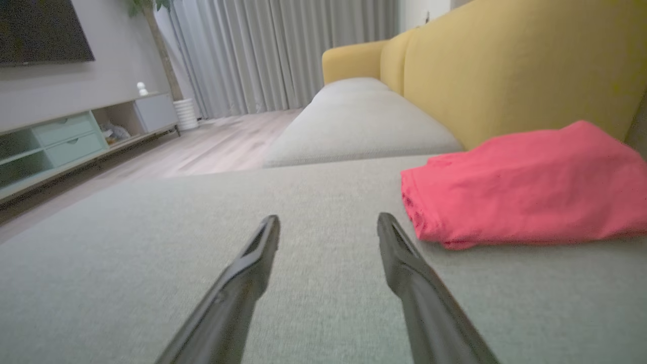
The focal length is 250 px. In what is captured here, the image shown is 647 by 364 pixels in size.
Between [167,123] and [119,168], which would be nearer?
[119,168]

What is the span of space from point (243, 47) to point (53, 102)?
224.5 centimetres

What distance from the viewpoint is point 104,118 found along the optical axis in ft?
7.51

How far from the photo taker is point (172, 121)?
2.77 m

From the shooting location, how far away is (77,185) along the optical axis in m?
1.81

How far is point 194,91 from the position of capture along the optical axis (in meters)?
3.66

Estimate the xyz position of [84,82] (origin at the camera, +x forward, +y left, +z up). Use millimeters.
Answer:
(2099, 2123, 1062)

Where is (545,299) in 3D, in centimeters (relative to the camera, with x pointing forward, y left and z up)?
(18.0, -16.6, -7.3)

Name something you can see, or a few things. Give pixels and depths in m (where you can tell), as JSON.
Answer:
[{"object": "low media cabinet", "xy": [66, 142], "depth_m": 1.702}, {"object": "dark wall-mounted screen", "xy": [40, 31]}]

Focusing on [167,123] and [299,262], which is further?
[167,123]

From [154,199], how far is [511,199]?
50.7 centimetres

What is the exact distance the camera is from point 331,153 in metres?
0.65

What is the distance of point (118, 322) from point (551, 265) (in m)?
0.38

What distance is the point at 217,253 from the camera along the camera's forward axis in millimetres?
268

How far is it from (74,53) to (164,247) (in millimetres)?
2836

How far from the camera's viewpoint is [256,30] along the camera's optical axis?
10.624 ft

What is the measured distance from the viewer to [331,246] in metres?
0.25

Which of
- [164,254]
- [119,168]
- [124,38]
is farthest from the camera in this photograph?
[124,38]
